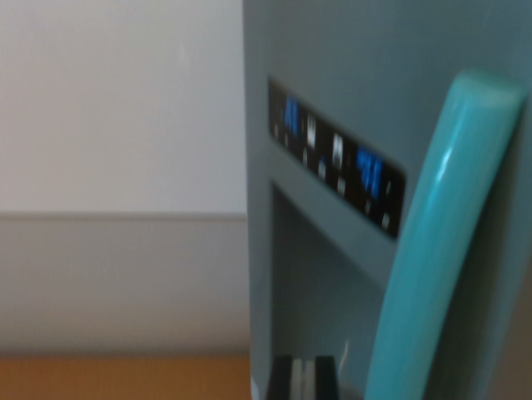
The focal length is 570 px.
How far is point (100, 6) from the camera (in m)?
0.484
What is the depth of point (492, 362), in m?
0.189
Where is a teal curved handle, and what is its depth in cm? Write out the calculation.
Location: (482, 107)
Edges: (404, 229), (466, 250)
Size in pixels = √((466 − 404)² + (250 − 229)²) = 65 px
Actual size ≈ 1.9 cm
Depth = focal length × actual size ÷ size in pixels = 570 × 1.9 ÷ 65 = 16.7 cm
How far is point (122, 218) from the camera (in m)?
0.582
